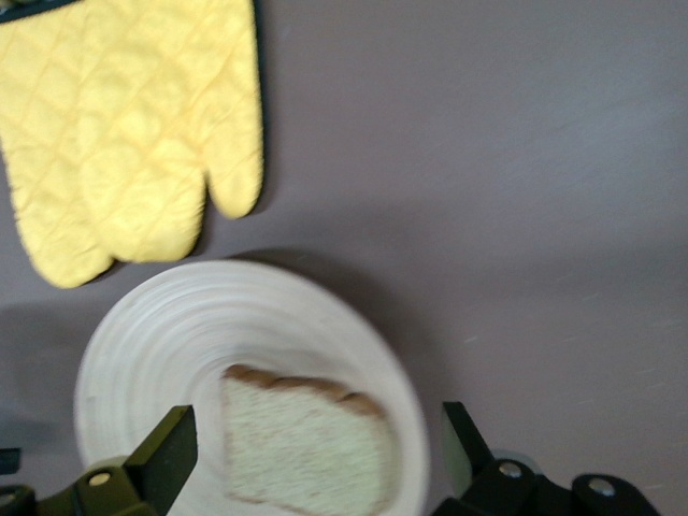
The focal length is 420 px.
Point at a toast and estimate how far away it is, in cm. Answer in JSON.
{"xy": [306, 446], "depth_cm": 33.7}
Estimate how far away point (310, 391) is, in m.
0.322
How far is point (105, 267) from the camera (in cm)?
36.5
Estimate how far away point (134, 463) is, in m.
0.114
